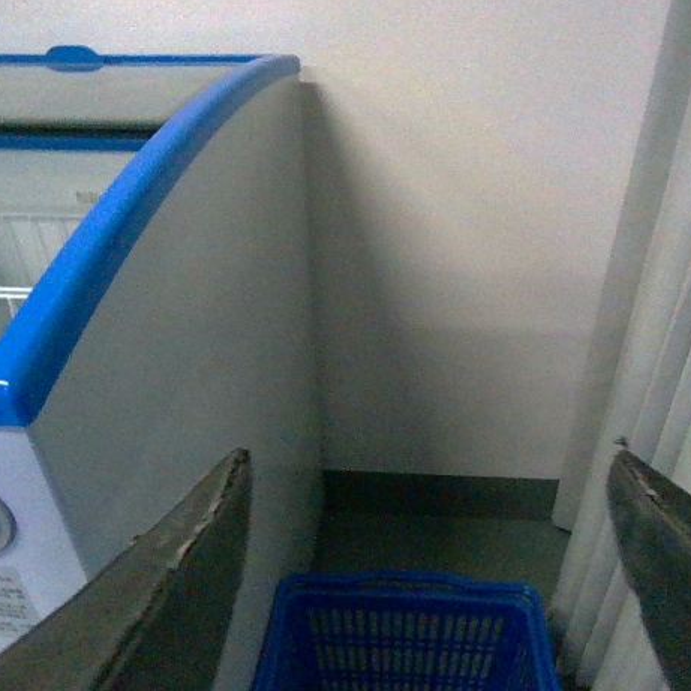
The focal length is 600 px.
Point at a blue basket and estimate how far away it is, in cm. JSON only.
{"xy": [384, 630], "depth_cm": 79.2}
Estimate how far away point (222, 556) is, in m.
0.08
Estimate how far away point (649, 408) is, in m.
0.63
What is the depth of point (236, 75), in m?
0.54
